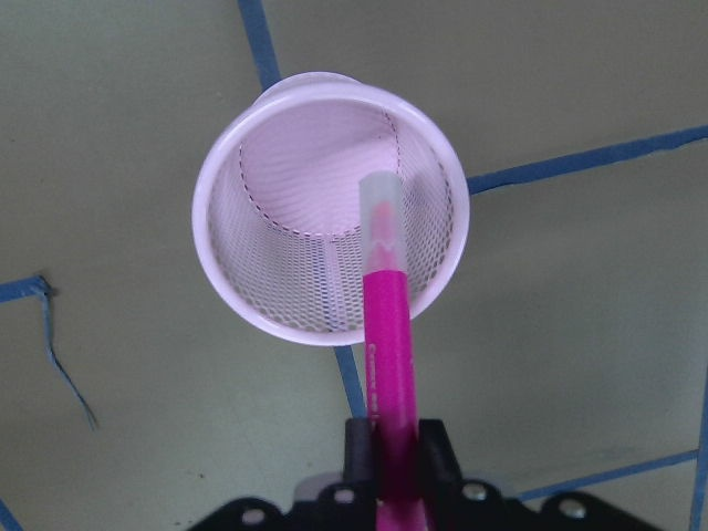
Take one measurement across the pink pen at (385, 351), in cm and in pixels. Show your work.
Actual size ~ 1.4 cm
Endpoints: (366, 353), (411, 350)
Apparent size = sqrt((411 - 366)**2 + (353 - 350)**2) = 45 px
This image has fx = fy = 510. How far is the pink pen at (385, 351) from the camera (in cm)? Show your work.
Depth = focal length * actual size / apparent size = 510 * 1.4 / 45 = 15.9 cm
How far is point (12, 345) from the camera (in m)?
0.280
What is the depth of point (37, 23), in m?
0.218
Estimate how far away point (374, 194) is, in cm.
18.2
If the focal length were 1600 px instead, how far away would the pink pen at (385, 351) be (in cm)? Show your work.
Depth = focal length * actual size / apparent size = 1600 * 1.4 / 45 = 49.8 cm
